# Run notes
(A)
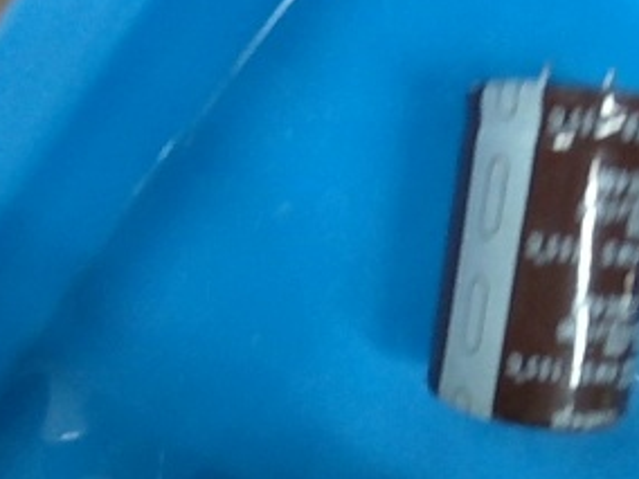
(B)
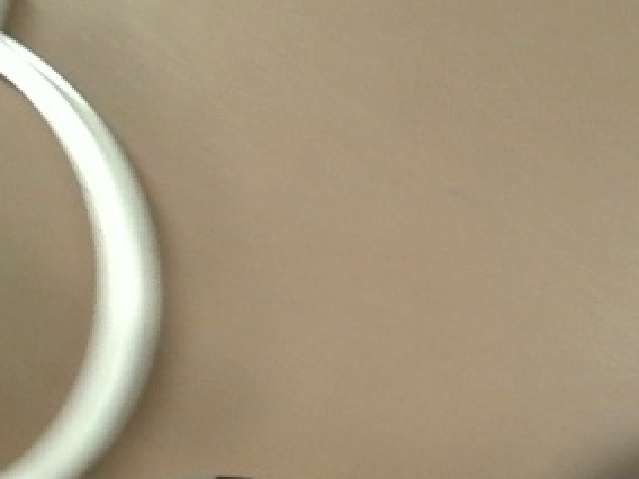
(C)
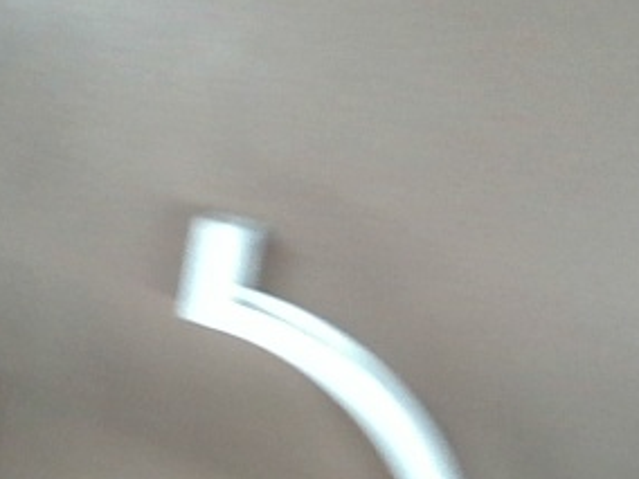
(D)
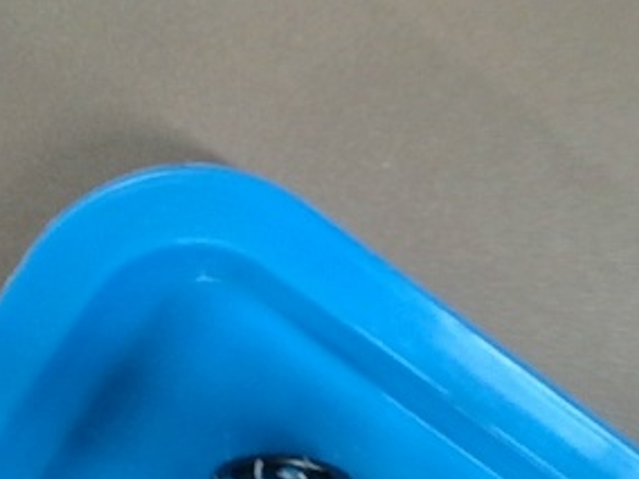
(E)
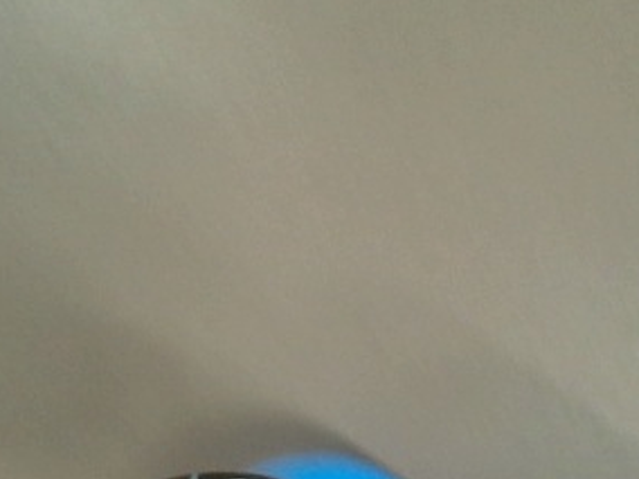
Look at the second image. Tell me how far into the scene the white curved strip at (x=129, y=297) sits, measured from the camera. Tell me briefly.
Somewhere near 0.251m.

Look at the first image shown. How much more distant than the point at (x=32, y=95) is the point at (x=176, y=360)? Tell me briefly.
0.033m behind.

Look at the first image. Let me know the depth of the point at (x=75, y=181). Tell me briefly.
Close to 0.125m.

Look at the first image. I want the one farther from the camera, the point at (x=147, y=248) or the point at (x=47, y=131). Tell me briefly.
the point at (x=147, y=248)

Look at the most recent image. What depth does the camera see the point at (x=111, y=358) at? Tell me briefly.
I'd say 0.241m.

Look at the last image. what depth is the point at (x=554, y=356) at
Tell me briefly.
Close to 0.235m.

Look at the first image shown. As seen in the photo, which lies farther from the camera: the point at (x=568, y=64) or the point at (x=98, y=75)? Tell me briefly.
The point at (x=568, y=64) is the more distant one.

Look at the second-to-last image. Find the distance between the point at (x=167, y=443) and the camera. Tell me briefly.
That's 0.189m.

